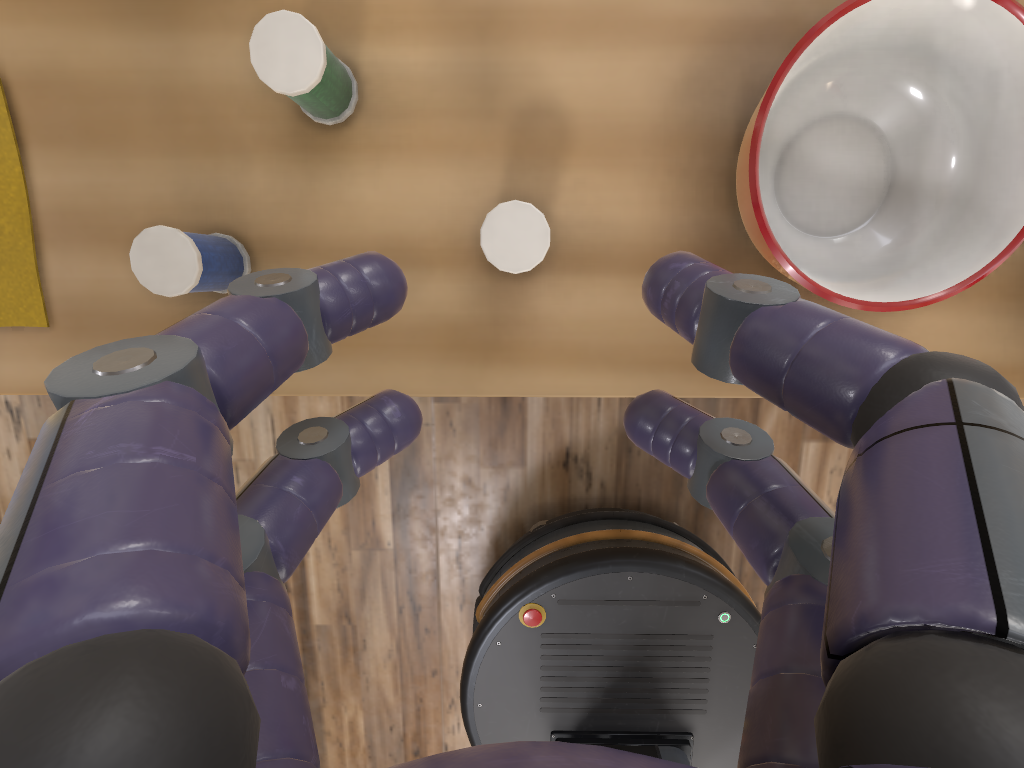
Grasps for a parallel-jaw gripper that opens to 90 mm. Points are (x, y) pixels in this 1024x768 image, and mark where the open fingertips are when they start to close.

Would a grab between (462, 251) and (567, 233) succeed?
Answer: Yes

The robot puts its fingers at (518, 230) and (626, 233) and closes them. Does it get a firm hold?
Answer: No

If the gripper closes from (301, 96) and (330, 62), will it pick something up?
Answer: No

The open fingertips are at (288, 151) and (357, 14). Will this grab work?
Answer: Yes

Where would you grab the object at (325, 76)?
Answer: [[281, 125], [351, 32]]

